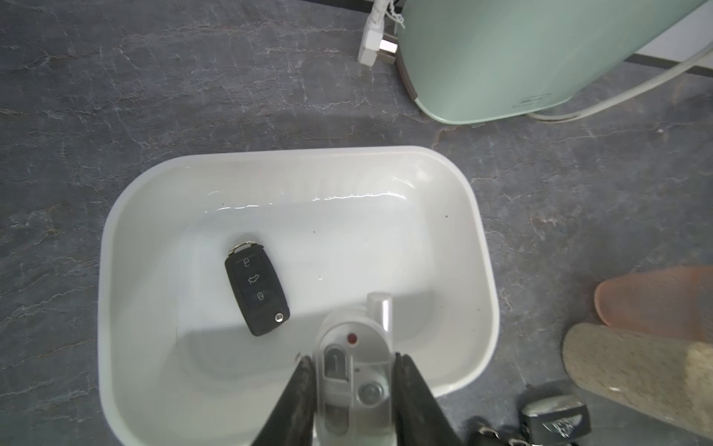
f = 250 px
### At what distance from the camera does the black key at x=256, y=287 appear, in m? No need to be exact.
Relative to the camera, the black key at x=256, y=287 sits at a depth of 0.20 m.

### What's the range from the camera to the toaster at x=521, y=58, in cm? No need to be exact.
From the viewpoint of this photo, the toaster at x=521, y=58 is 19 cm away.

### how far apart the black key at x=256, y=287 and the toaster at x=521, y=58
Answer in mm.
The black key at x=256, y=287 and the toaster at x=521, y=58 are 265 mm apart.

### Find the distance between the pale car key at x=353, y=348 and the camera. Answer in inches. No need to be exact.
The distance between the lens and the pale car key at x=353, y=348 is 3 in.

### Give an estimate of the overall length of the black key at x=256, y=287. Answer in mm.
At full length, the black key at x=256, y=287 measures close to 68 mm.

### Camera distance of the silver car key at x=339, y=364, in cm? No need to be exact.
The camera sees the silver car key at x=339, y=364 at a depth of 9 cm.

